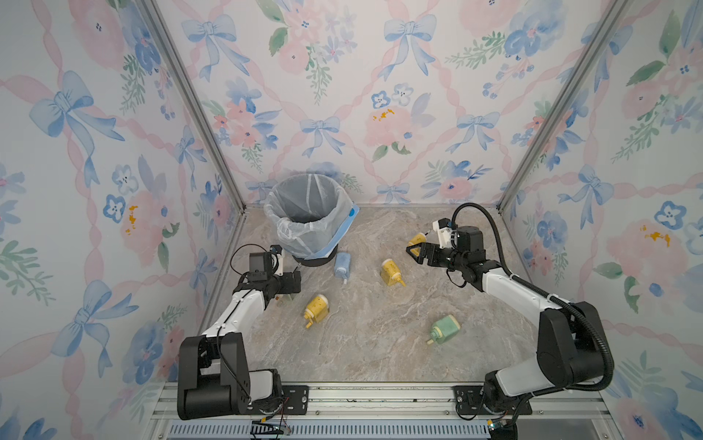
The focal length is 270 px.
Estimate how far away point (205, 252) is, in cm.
98.9
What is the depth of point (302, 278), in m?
1.006
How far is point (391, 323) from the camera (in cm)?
89.8
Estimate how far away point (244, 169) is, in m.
1.119
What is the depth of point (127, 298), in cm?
63.5
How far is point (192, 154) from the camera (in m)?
0.917
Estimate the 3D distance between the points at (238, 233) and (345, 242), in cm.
46.2
